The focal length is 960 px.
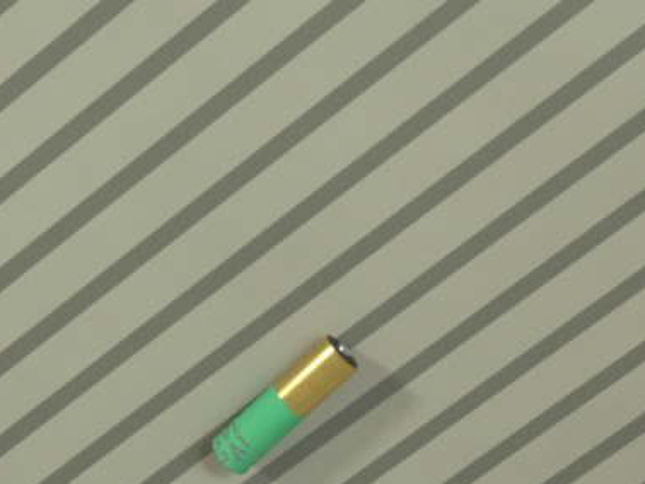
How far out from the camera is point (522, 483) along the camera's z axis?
31.3 centimetres

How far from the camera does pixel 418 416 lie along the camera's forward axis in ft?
1.005

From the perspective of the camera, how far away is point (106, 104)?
11.04 inches

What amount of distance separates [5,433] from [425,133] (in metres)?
0.162

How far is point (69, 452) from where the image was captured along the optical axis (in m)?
0.306

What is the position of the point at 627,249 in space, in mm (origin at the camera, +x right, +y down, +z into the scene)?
(93, 2, 296)

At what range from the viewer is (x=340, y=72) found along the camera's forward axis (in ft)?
0.920

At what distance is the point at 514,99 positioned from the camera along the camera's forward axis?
0.284 m

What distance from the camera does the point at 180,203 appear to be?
288mm

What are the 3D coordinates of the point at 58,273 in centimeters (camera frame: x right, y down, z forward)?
(-8.0, 1.0, 29.2)

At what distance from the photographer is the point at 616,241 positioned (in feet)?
0.968
